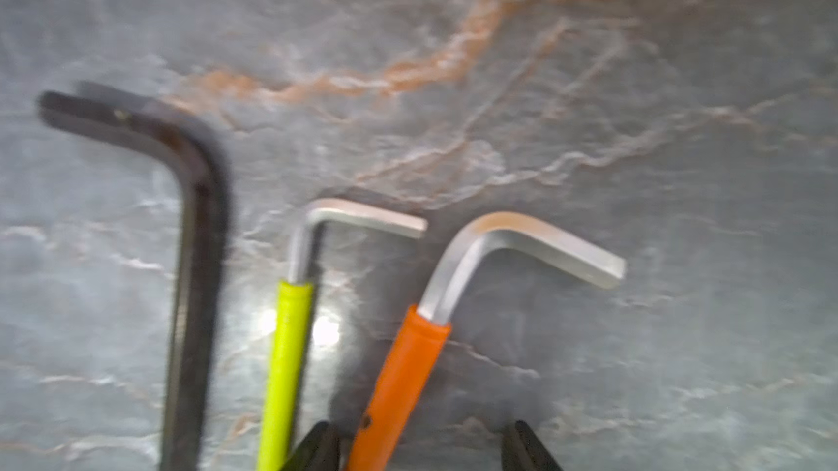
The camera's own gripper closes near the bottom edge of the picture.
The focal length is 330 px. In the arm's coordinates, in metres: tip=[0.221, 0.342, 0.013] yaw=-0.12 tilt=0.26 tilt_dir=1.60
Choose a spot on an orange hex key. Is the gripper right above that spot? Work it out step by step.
Orange hex key: pixel (404, 377)
Where the gripper would land: (417, 441)
Offset right in the image ≈ -0.003 m
Offset up in the image ≈ 0.025 m
Image right, in the arm's axes = (cos(yaw), sin(yaw)) = (cos(-0.12), sin(-0.12)) = (0.993, -0.120)
Image up, in the arm's axes = (-sin(yaw), cos(yaw)) = (0.120, 0.993)
Move = offset right × image right + offset up × image up = -0.003 × (0.993, -0.120) + 0.025 × (0.120, 0.993) = (0.000, 0.025) m
Target = tip + move = (0.221, 0.342) + (0.000, 0.025) = (0.221, 0.367) m
Distance to move = √(0.000² + 0.025²) = 0.025 m
Lined up (within 0.02 m)? 0.025 ≥ 0.02, so no
